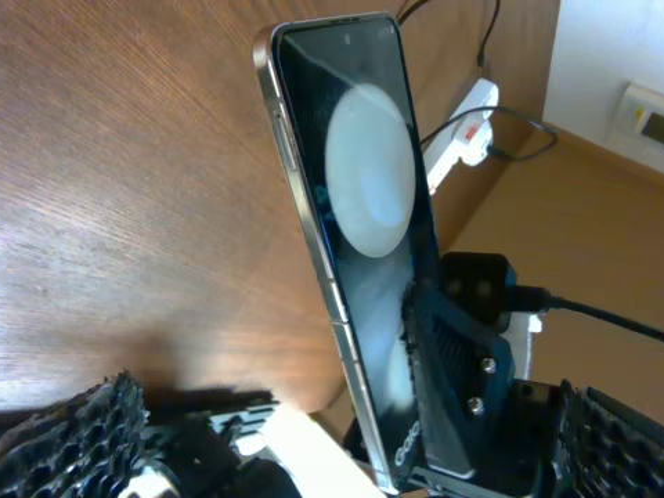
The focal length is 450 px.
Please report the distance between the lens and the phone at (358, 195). Estimated at 0.143 m.
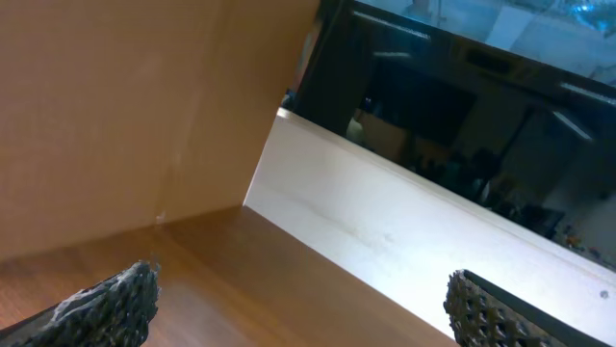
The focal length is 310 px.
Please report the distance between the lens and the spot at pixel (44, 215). Estimated at 0.540 m.
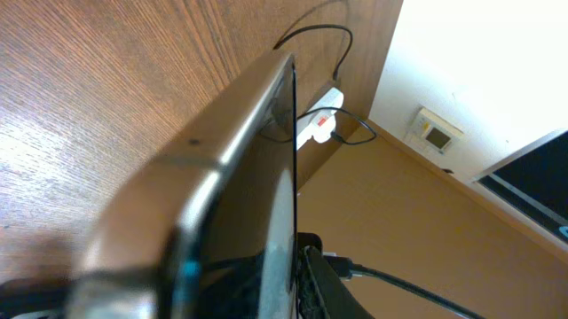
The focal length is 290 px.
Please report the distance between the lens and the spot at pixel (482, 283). Estimated at 0.782 m.
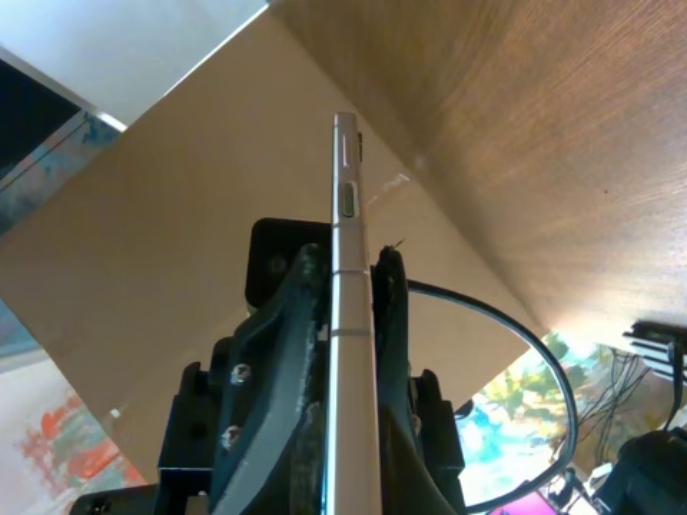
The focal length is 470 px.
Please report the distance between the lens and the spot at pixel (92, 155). Estimated at 0.924 m.
